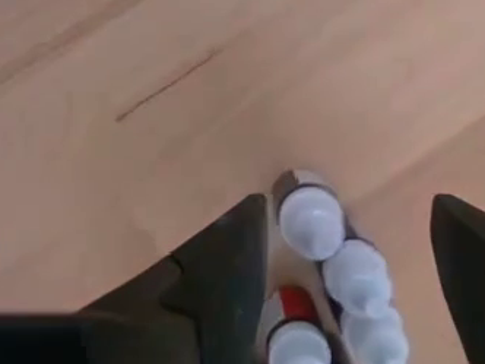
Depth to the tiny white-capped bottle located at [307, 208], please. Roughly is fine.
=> From the viewpoint of this photo, the tiny white-capped bottle located at [307, 208] is 133 mm away.
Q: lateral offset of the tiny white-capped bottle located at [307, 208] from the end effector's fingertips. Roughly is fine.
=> The side offset from the fingertips to the tiny white-capped bottle located at [307, 208] works out to 8 mm left.
